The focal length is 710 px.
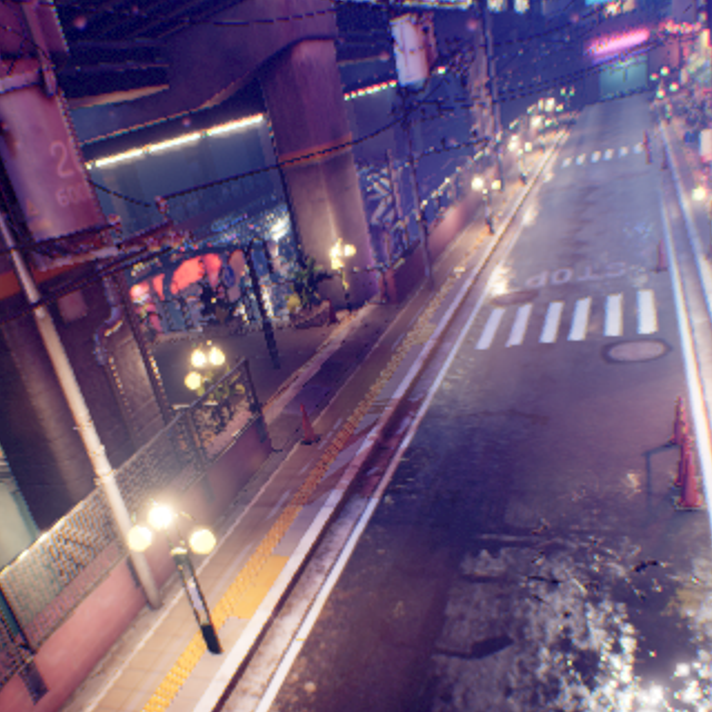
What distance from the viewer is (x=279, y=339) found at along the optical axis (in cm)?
2205

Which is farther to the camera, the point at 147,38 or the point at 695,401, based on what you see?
the point at 147,38

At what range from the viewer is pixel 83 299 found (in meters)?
11.7

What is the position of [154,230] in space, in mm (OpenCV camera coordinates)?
(-2279, -1364, 7990)

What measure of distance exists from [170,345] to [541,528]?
54.2ft

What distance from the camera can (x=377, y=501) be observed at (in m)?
12.4

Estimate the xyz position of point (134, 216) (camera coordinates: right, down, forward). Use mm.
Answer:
(-19766, -11958, 63098)

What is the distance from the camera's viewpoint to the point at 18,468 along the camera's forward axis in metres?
11.5

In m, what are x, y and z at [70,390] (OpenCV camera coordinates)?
(-3.77, 0.47, 9.02)

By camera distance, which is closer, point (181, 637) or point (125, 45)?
point (181, 637)

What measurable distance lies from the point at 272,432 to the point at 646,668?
913 centimetres

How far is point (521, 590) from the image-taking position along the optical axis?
9.51 meters

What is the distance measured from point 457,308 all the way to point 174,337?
32.9 ft

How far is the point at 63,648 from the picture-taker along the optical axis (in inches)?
340

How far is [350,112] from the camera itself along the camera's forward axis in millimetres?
63751

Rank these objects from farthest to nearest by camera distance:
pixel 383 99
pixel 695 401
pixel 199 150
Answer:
pixel 199 150 > pixel 383 99 > pixel 695 401

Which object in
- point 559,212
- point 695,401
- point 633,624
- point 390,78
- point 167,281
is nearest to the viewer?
point 633,624

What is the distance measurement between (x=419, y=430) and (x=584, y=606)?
6.24m

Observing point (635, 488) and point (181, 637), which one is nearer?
point (181, 637)

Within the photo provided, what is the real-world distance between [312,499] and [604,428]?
5.45 meters

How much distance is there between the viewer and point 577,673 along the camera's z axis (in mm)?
8004

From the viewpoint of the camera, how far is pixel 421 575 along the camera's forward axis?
33.5 ft

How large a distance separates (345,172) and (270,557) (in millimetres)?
16272
